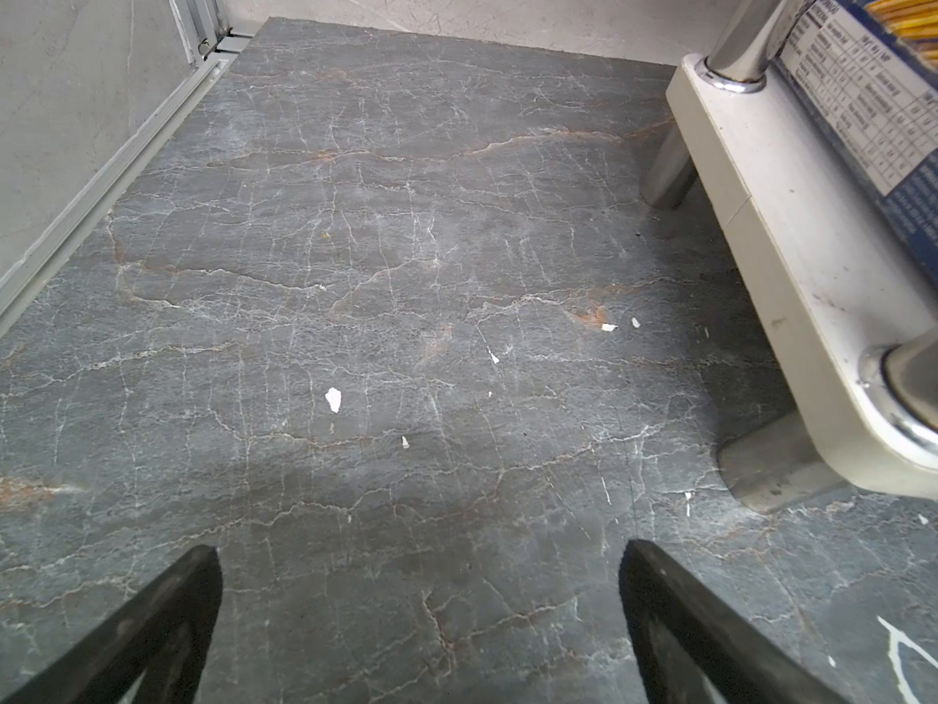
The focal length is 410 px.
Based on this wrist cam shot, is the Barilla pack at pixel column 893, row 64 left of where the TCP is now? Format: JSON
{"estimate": false}

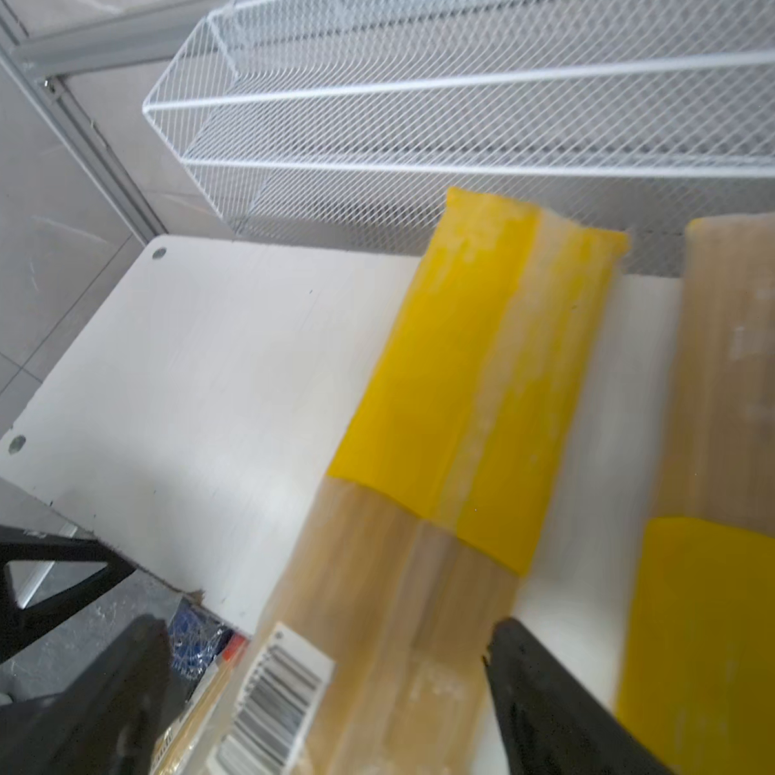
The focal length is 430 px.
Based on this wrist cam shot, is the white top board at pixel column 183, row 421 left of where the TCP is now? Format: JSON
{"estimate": true}

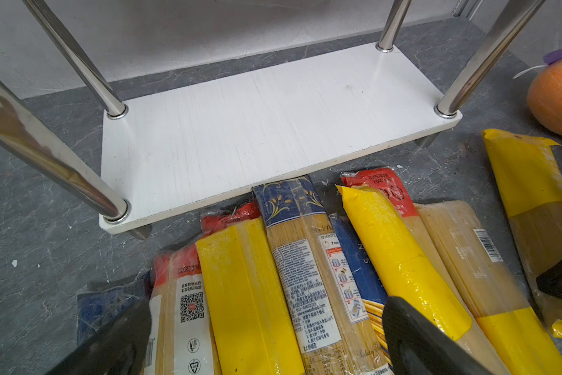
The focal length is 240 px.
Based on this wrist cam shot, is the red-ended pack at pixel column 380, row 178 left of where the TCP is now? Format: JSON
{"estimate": false}

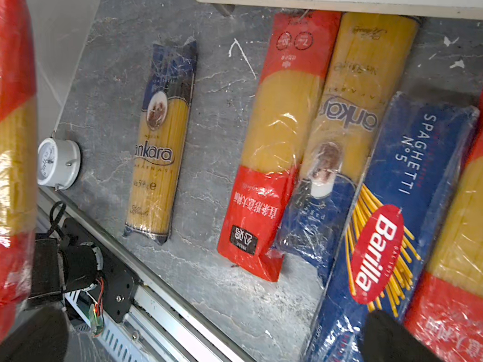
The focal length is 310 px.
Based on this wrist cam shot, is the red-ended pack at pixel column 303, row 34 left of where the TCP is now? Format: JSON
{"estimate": false}

